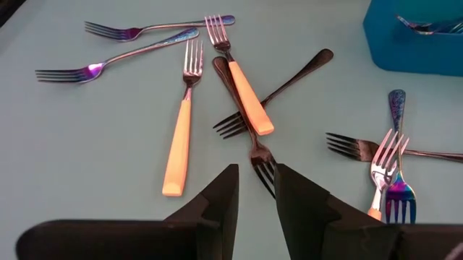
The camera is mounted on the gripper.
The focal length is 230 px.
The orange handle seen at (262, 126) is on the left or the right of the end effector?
right

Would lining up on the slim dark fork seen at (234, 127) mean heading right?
no

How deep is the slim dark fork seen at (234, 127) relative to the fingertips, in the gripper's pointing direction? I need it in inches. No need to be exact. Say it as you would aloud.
six inches

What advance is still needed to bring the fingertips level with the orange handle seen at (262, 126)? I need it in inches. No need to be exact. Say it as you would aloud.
five inches

